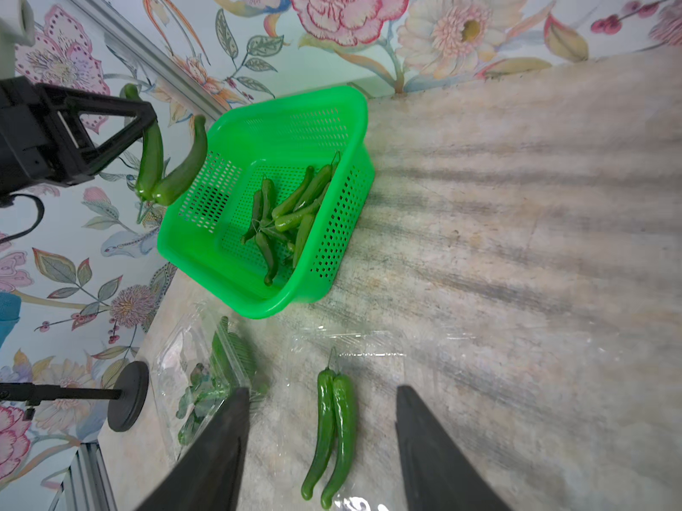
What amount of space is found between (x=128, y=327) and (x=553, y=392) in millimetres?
739

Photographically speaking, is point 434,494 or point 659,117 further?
point 659,117

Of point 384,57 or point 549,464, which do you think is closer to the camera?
point 549,464

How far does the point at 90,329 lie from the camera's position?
1.833 ft

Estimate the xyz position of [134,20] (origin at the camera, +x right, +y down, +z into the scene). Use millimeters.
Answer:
(-362, -384, 460)

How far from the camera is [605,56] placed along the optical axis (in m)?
0.28

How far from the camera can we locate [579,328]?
0.744 ft

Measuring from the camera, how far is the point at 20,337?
482mm

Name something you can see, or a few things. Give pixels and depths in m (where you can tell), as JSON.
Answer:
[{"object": "green perforated basket", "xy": [267, 310], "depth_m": 0.270}, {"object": "open clear container", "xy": [374, 349]}]

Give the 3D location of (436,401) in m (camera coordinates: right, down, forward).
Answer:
(0.082, 0.118, 0.260)

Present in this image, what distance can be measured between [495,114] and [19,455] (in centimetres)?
94.0

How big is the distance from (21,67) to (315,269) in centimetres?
59.1

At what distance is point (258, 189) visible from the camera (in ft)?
1.70

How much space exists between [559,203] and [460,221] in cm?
7.9

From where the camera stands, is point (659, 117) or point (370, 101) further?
point (370, 101)

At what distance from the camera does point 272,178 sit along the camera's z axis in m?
0.50

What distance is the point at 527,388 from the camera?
23.1 centimetres

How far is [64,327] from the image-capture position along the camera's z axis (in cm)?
52.7
